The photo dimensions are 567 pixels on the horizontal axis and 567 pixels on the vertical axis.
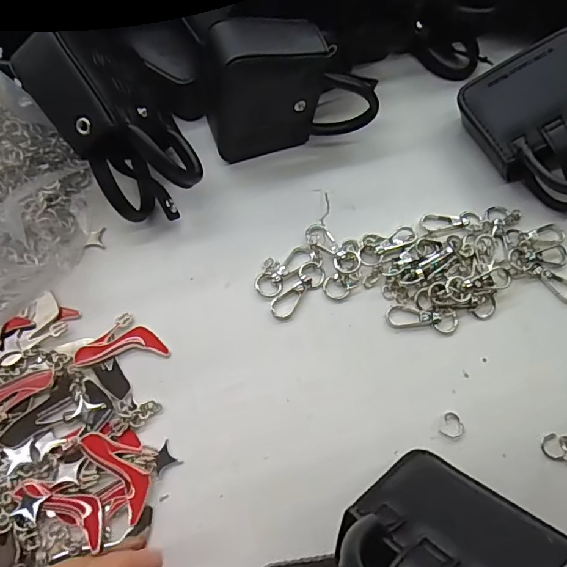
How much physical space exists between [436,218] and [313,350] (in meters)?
0.116

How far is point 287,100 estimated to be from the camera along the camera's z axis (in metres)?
0.281

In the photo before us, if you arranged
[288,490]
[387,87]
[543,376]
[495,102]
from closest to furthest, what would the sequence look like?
[288,490] < [543,376] < [495,102] < [387,87]

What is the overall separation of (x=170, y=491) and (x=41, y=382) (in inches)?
3.41

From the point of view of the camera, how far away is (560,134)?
27.9 cm

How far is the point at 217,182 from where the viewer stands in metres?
0.303

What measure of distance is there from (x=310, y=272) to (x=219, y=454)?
0.111 meters

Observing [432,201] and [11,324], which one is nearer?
[11,324]

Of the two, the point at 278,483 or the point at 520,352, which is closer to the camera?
the point at 278,483

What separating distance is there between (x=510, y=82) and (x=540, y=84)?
0.66 inches

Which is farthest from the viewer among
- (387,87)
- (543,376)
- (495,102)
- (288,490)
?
(387,87)

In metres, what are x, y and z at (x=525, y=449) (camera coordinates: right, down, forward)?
(0.125, 0.086, 0.247)

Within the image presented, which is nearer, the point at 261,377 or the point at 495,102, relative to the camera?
the point at 261,377

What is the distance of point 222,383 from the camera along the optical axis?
25.5cm

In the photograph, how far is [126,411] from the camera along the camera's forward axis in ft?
0.795

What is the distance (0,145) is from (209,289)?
0.147m

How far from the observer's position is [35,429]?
0.771 ft

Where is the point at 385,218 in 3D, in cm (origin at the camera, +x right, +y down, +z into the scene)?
(6.3, -4.0, 29.8)

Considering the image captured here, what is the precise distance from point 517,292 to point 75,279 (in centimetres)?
25.4

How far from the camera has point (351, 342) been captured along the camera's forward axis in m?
0.267

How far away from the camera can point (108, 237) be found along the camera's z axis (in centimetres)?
28.6

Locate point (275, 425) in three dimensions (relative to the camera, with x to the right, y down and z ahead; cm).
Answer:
(-0.4, 7.3, 24.7)

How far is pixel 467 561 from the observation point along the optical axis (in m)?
0.164
